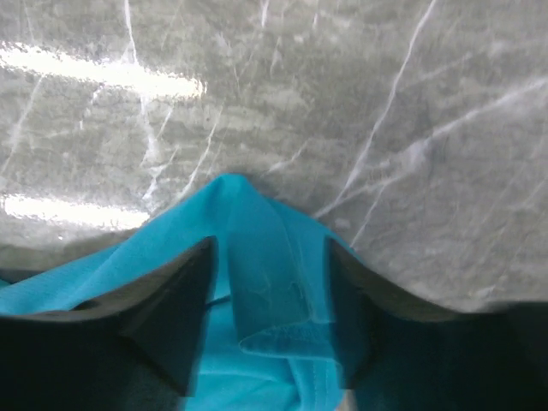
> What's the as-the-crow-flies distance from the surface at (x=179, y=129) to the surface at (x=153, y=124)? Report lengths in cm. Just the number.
1.3
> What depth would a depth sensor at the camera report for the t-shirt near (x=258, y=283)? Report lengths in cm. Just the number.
15.2
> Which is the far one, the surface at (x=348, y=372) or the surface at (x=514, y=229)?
surface at (x=514, y=229)
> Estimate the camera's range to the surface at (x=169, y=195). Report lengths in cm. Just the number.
18.1
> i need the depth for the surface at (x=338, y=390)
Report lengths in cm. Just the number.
20.2
